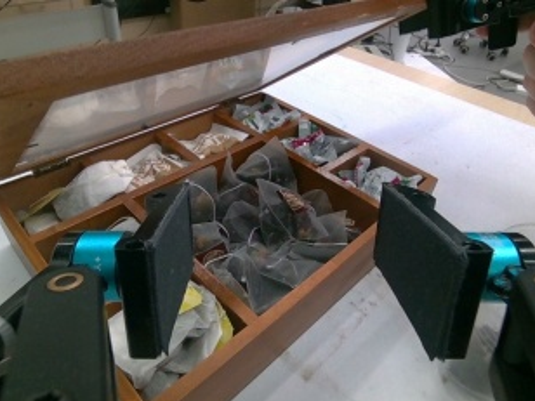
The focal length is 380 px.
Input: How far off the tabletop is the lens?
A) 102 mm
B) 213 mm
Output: B
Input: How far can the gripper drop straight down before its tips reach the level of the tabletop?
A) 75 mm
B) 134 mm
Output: B
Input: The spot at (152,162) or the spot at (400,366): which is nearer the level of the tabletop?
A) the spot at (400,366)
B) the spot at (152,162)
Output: A
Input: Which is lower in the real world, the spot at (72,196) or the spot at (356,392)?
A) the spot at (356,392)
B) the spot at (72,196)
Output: A
